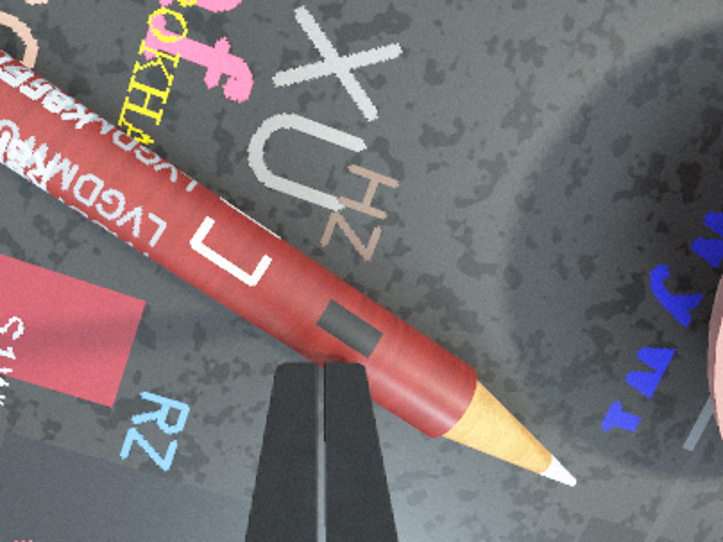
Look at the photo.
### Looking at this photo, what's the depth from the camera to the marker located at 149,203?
103 millimetres

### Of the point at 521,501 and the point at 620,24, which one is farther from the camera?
the point at 521,501

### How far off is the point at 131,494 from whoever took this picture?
130 millimetres

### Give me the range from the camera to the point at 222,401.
127 millimetres

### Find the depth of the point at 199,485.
131 millimetres

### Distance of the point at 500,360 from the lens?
131 millimetres

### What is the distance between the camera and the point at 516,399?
134 millimetres

